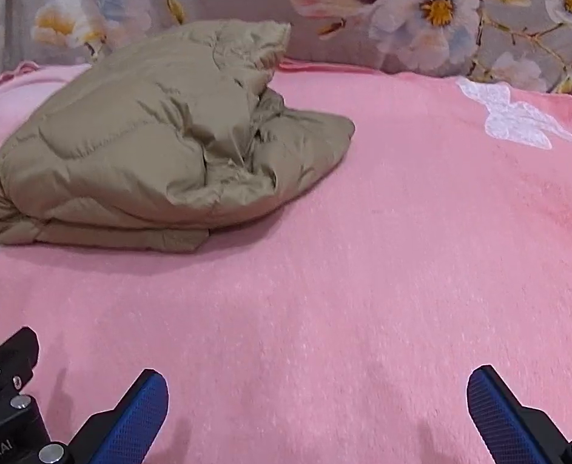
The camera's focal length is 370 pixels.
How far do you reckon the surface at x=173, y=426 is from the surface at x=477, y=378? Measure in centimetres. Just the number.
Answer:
12.3
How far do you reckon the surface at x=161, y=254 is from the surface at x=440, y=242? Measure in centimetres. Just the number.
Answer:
19.2
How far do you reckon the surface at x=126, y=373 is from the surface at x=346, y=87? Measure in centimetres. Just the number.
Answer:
53.3
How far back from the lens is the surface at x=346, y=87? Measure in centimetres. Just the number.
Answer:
57.0
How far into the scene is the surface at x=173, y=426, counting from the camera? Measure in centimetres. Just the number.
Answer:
14.2
